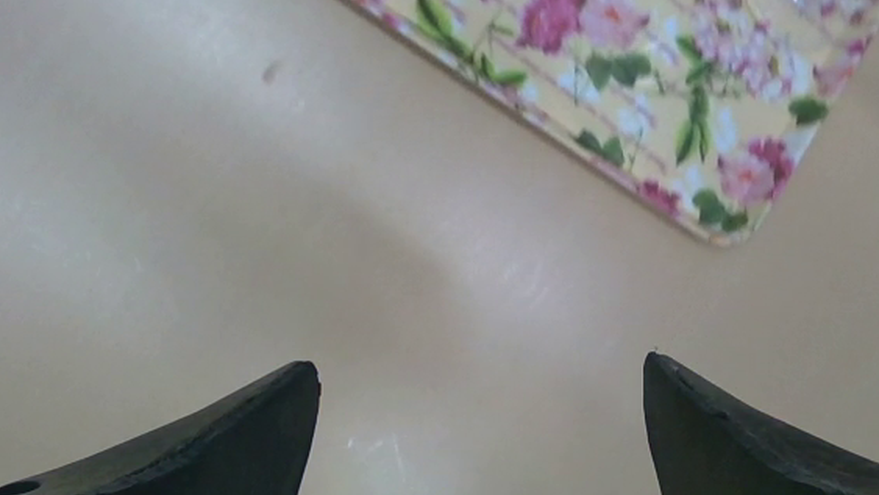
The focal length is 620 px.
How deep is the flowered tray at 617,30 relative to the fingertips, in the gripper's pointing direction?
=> 0.237 metres
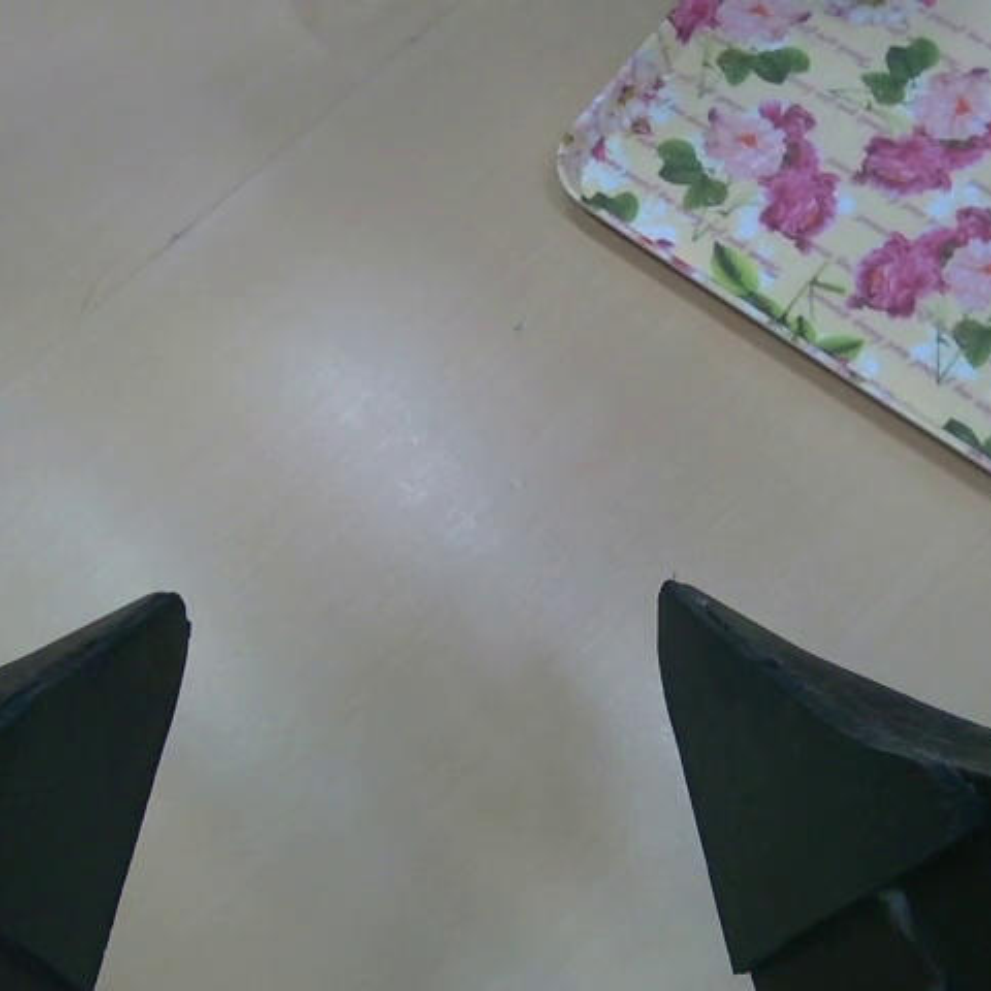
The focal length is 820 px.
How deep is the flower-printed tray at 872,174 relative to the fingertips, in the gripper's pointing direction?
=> 0.225 metres
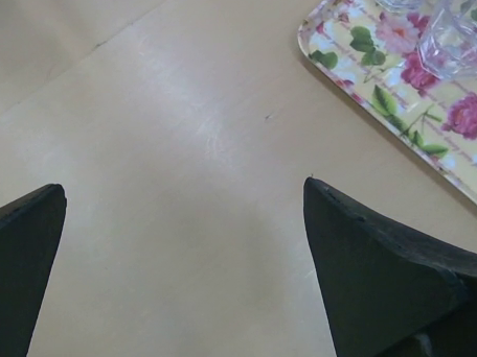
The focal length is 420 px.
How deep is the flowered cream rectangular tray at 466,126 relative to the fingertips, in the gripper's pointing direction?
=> 0.114 metres
